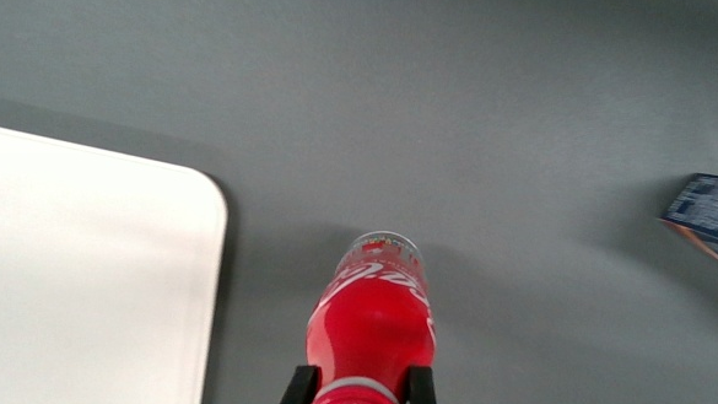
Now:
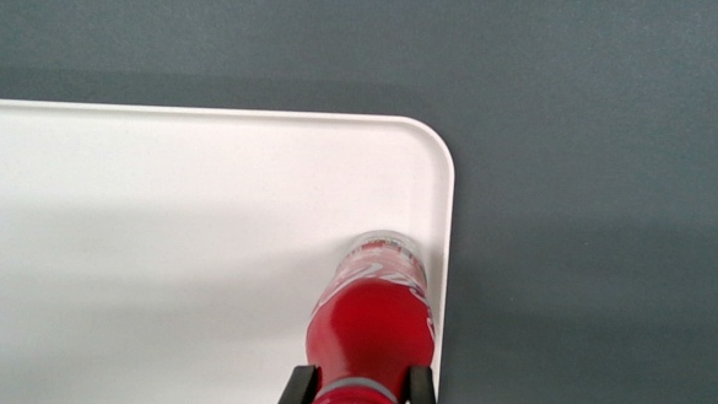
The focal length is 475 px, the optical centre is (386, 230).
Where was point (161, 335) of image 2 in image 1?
out of view
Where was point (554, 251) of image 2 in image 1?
[308, 291]
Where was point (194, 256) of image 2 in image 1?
[20, 246]
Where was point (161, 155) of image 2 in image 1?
[3, 162]
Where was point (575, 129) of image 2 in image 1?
[330, 197]
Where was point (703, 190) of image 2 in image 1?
[432, 263]
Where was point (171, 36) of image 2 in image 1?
[22, 72]
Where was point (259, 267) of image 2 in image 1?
[72, 263]
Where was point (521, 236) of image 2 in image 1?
[282, 274]
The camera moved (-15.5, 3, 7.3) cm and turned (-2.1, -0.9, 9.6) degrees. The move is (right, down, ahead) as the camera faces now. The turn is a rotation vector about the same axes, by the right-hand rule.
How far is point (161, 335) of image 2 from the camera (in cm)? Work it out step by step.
Same point in image 1: out of view, so can't triangulate
Estimated depth ≈ 31.4 cm
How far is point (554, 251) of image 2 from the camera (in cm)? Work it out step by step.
Same point in image 1: (308, 291)
Lens distortion: small
With the camera's turn undone = (308, 291) rotated by (2.1, 0.9, -9.6) degrees = (326, 285)
Disparity in x = 326 - 554 = -228 px
Pixels from centre = 326 - 386 = -60 px
Depth = (focal length · move right - pixels from centre · move ahead) / disparity = (475 · (-15.5) - (-60) · 7.3) / (-228) = (-7362.5 - (-438)) / (-228) = -6924.5 / (-228) = 30.4 cm
